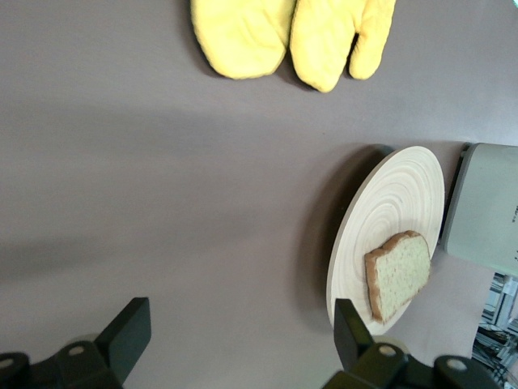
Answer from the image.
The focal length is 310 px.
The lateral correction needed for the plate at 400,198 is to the right.
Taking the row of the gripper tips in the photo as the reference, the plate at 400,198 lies above it.
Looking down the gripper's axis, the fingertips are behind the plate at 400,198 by 30.6 centimeters.
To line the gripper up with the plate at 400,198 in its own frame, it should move 21.6 centimeters right and 3.5 centimeters up.
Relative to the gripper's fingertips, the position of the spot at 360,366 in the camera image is lower.
